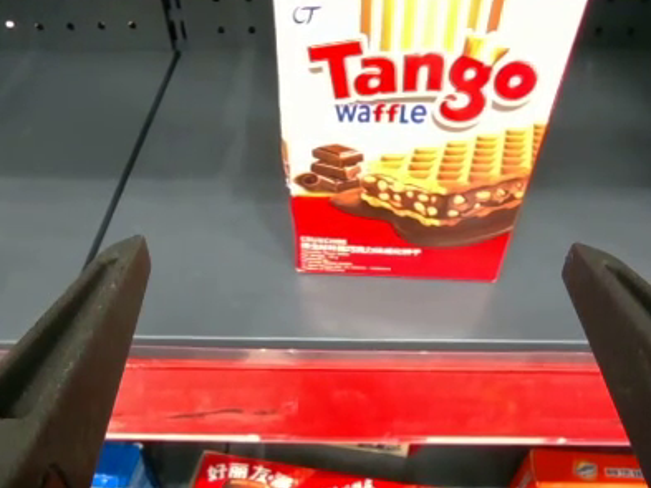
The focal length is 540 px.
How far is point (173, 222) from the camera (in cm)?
29.1
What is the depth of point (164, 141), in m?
0.340
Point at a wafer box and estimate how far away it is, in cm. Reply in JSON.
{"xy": [431, 124], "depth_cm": 19.8}
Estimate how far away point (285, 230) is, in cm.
28.4
